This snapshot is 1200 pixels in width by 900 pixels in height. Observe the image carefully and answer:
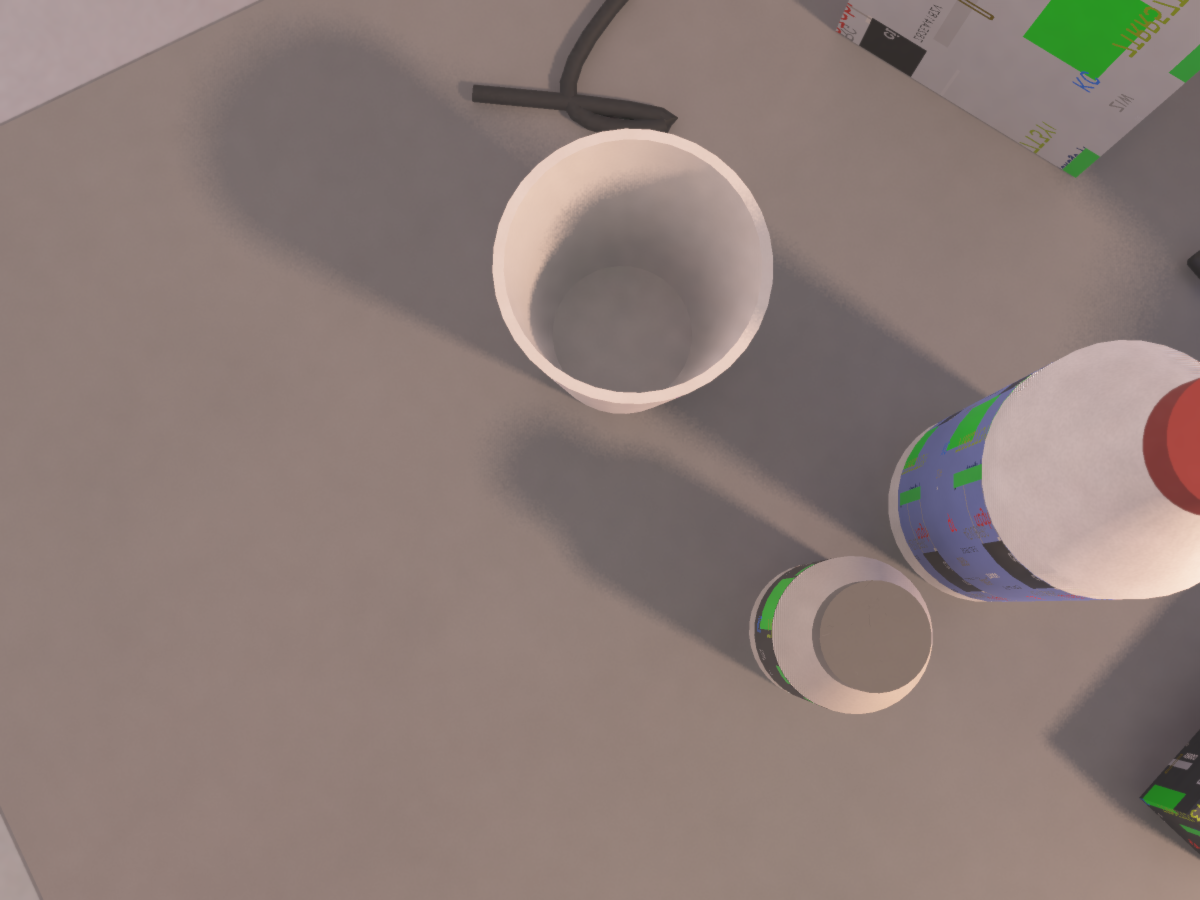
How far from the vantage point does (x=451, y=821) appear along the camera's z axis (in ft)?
1.556

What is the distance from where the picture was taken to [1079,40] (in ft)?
1.383

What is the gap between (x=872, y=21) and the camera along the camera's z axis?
48.3 cm

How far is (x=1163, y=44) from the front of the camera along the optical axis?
399 mm

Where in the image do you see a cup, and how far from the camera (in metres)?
(632, 268), 0.491 metres

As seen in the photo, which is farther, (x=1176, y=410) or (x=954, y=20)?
(x=954, y=20)

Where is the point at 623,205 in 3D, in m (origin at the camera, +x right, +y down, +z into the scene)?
(0.007, -0.074, 0.439)

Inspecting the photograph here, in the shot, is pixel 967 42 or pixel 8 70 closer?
pixel 967 42

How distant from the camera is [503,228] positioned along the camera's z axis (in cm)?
39.1

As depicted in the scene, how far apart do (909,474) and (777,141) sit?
0.127 metres

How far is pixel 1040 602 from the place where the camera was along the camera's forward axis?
0.485 m

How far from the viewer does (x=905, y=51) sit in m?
0.489

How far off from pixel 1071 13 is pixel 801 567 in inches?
7.08

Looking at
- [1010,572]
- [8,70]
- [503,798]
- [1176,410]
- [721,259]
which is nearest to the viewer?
[1176,410]

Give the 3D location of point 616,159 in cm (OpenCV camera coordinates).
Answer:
(0.5, -8.2, 40.6)

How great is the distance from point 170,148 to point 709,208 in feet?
0.655

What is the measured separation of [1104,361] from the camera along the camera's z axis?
1.141 ft

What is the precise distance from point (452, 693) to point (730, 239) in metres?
0.177
